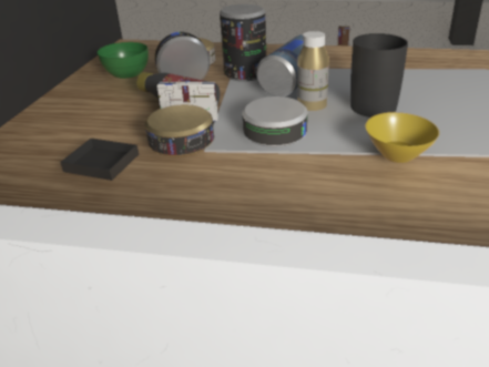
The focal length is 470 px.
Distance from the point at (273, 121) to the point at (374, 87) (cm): 15.4
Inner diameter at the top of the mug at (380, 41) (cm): 7.0
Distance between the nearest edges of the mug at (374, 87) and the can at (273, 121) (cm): 8.2
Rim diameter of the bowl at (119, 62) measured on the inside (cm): 8.2
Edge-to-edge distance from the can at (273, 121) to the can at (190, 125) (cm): 3.8
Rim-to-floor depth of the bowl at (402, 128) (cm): 3.0
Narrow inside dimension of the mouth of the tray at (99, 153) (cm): 5.7
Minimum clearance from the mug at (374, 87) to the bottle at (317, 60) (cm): 3.1
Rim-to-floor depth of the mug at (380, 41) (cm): 9.4
